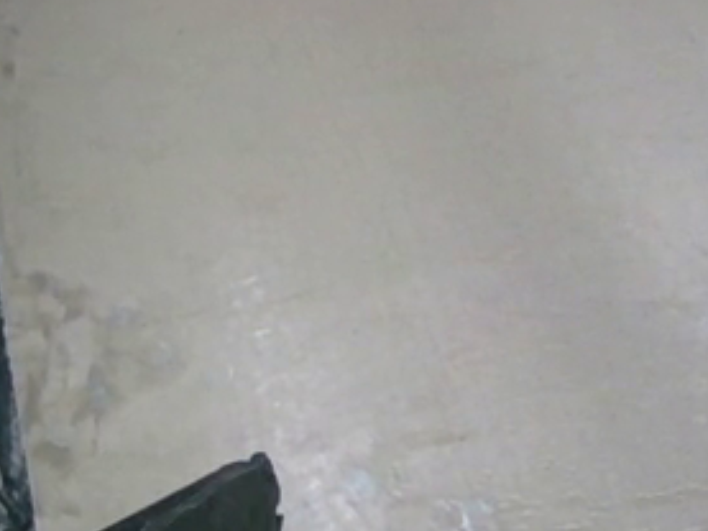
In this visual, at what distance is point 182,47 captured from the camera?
44.6 cm

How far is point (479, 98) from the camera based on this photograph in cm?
37.9

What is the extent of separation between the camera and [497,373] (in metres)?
0.337

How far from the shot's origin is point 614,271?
0.333 meters

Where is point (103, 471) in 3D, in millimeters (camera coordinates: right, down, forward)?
(-77, 65, 383)

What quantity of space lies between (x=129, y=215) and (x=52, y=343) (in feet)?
0.166

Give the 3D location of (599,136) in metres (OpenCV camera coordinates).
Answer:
(0.079, -0.042, 0.354)

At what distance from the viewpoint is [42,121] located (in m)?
0.460

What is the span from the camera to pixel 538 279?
343 millimetres

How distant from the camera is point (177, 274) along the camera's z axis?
0.403m

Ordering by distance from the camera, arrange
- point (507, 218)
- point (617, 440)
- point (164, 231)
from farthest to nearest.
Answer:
point (164, 231) > point (507, 218) > point (617, 440)

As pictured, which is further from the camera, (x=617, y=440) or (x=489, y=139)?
(x=489, y=139)

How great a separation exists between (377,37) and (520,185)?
88 mm

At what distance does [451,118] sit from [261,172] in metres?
0.070

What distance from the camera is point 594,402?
320 millimetres

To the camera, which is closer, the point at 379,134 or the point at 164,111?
the point at 379,134

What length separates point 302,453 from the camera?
1.163ft

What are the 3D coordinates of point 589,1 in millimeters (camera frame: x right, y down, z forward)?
(81, -92, 377)

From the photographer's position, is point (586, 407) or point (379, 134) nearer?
point (586, 407)

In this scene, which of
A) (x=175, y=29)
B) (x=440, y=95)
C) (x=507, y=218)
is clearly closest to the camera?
(x=507, y=218)

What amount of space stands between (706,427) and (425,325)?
9.5 cm

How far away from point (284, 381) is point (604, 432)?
0.106 metres

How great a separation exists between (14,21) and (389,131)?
187 millimetres
